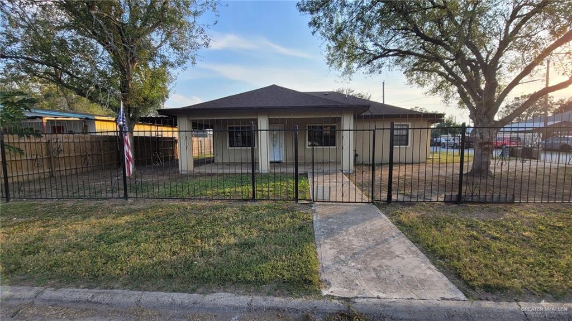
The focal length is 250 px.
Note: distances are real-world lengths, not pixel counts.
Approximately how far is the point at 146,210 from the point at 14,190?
5.13 m

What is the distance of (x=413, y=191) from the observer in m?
6.95

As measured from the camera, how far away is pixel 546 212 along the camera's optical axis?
4.88m

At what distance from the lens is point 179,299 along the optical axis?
2400mm

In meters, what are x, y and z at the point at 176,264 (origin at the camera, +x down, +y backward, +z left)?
(1.26, -2.97, 1.32)

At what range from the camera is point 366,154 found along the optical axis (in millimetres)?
14383

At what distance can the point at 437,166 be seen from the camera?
39.7ft

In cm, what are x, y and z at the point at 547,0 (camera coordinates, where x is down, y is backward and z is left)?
(-415, -639, -679)

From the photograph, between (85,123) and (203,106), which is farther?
(85,123)

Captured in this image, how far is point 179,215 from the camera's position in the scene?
4801mm

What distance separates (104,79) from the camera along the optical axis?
830cm

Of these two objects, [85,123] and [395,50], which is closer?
[395,50]

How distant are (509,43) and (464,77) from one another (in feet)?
7.88

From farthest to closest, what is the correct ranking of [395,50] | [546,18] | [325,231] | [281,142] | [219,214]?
[281,142] → [395,50] → [546,18] → [219,214] → [325,231]

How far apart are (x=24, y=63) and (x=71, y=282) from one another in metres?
9.96

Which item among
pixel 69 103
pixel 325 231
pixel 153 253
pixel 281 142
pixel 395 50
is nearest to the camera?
pixel 153 253

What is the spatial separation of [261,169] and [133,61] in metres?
6.30

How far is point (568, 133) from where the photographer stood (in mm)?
5934

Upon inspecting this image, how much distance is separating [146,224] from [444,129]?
6.63m

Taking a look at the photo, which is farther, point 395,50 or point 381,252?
point 395,50

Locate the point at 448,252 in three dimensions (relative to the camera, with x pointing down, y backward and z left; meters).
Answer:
(1.22, -3.27, -2.16)

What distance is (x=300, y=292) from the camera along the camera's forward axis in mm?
2459

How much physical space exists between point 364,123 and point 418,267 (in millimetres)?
12148
